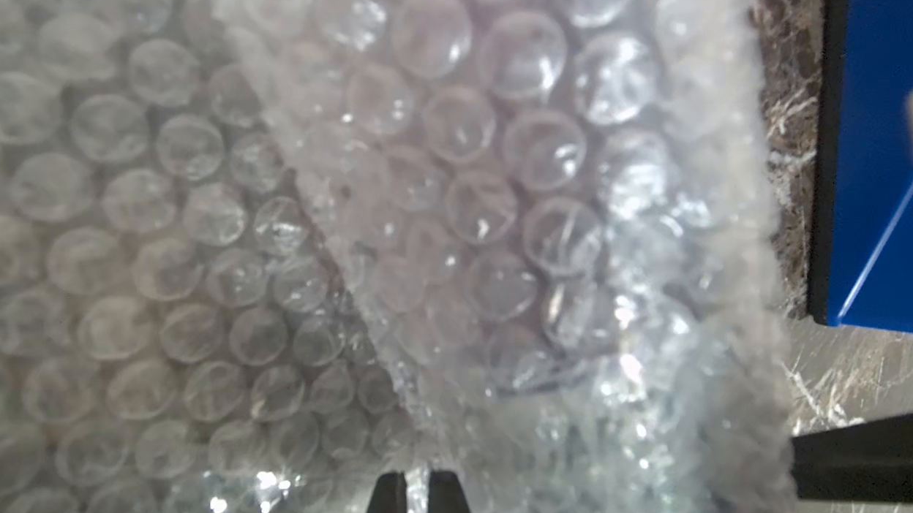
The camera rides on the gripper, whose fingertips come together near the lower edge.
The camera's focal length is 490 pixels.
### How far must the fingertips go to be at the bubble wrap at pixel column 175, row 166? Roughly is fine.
Close to 0.07 m.

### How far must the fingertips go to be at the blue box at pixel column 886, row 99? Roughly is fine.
Close to 0.23 m.

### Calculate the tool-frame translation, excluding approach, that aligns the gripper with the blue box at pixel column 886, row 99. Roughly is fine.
Move the gripper 0.18 m to the right and 0.04 m up.

